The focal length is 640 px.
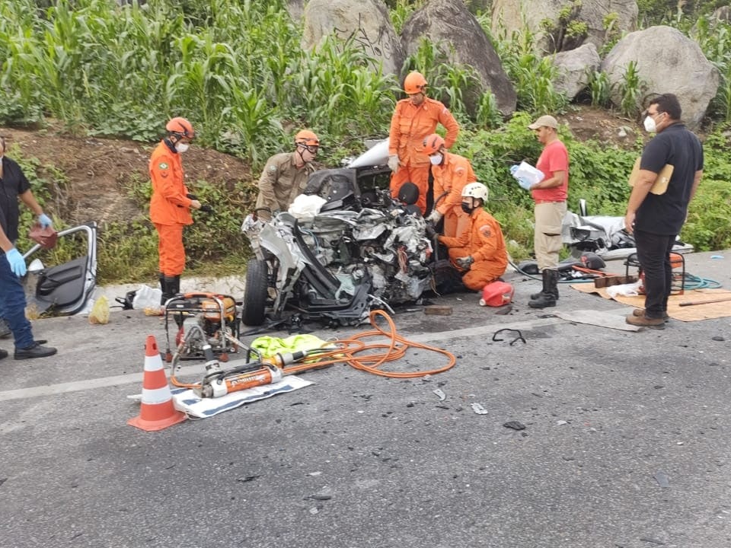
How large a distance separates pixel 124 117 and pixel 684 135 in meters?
7.30

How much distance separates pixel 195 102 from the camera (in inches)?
372

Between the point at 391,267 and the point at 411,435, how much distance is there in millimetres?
2832

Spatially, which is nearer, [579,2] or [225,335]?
[225,335]

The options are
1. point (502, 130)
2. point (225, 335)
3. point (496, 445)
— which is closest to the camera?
point (496, 445)

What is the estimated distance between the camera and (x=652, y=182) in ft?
17.3

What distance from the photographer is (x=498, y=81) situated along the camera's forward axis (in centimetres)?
1249

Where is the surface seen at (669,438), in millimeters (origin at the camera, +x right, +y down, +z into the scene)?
(1673, 907, 3474)

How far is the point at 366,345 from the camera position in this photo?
16.9ft

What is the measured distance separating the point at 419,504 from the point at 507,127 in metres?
9.17

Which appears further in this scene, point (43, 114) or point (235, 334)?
point (43, 114)

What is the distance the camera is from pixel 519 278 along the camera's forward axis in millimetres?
8004

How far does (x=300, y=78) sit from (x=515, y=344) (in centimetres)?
644

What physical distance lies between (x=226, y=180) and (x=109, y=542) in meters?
6.39

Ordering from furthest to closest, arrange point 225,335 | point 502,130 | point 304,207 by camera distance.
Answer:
point 502,130 > point 304,207 > point 225,335

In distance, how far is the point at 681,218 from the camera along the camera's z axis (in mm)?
5469

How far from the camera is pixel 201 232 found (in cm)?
803

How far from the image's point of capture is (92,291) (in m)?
6.90

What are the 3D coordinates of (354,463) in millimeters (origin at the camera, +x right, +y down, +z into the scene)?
(-56, 974, 3311)

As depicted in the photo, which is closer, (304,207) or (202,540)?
(202,540)

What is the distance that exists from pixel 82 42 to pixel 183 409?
7.39 m

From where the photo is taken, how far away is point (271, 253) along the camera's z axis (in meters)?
5.86

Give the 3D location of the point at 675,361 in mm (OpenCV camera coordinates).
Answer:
(2319, 652, 4718)
